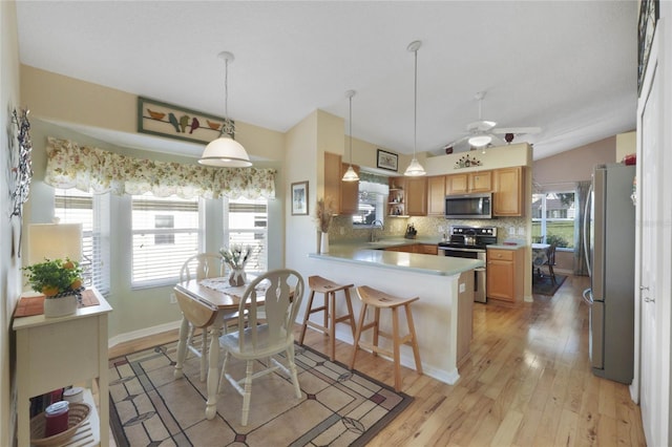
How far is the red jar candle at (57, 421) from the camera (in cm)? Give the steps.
Opposite edges: (56, 401), (56, 435)
True size ≈ 18.5 cm
Size in pixels = 435 - 401 = 34 px
Focal length ≈ 280 px
Distance = focal length * true size / size in pixels = 280 * 18.5 / 34 = 152.4 cm
